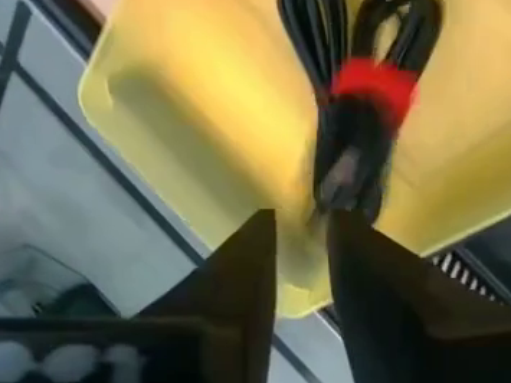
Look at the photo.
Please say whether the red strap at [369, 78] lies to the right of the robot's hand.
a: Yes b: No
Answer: a
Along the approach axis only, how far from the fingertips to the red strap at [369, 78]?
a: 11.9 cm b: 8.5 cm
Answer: a
